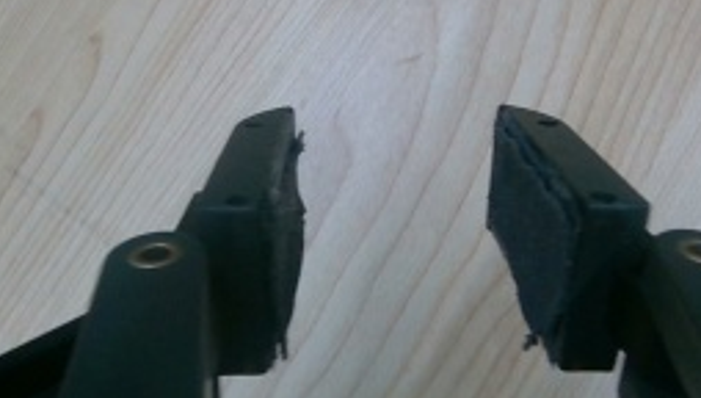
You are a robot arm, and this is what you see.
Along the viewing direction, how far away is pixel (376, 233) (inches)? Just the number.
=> 6.8
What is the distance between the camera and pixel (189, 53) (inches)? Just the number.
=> 7.9
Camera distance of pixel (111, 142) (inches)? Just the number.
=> 7.8
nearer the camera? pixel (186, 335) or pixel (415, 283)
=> pixel (186, 335)
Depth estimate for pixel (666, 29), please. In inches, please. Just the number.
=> 6.7
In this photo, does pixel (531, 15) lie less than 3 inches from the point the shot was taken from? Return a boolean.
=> false
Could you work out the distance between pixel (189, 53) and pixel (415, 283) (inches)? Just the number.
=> 4.3
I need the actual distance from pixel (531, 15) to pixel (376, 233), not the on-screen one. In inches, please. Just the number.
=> 3.2
